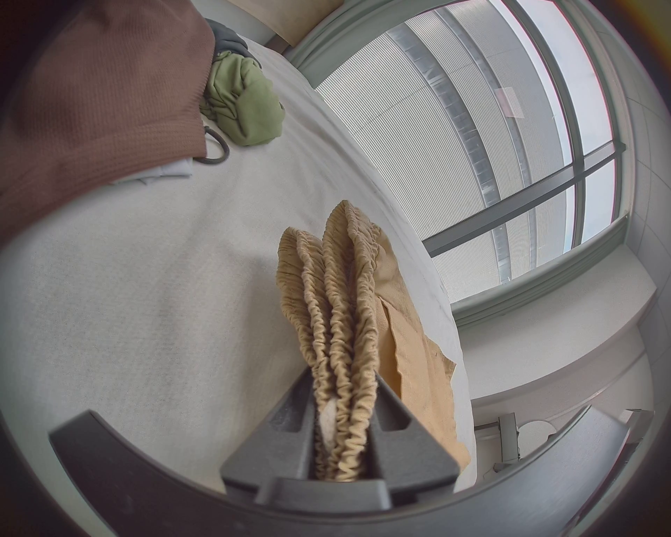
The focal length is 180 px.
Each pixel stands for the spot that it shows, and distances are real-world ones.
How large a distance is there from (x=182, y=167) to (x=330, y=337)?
0.135m

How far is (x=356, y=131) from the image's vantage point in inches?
36.21

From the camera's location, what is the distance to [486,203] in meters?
1.077

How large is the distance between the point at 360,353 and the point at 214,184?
5.45 inches

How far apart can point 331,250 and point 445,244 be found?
1.449 m

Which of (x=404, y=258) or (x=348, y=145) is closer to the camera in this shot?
(x=404, y=258)

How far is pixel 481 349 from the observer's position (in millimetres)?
1442

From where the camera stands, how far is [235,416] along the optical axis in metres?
0.064

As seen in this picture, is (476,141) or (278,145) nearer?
(278,145)

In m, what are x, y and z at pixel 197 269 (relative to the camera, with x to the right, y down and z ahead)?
(-0.072, 0.000, 0.081)

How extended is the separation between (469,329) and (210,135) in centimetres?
229.6

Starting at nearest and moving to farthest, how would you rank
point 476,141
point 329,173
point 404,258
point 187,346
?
point 187,346, point 329,173, point 404,258, point 476,141

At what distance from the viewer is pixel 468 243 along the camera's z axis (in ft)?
4.010

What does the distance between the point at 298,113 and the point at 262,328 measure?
15.06 inches

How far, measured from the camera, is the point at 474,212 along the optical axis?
114.5 cm

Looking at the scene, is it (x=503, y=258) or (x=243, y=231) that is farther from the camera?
(x=503, y=258)

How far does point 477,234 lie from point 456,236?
6.35 inches

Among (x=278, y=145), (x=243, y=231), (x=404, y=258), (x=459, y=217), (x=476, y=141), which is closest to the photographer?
(x=243, y=231)

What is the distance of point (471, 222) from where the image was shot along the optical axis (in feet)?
3.807

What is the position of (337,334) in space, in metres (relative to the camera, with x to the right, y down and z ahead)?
(0.001, 0.024, 0.064)

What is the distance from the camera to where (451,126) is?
2.638 feet

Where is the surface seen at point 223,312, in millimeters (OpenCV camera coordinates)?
(-58, 23, 84)

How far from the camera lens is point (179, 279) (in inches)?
2.81
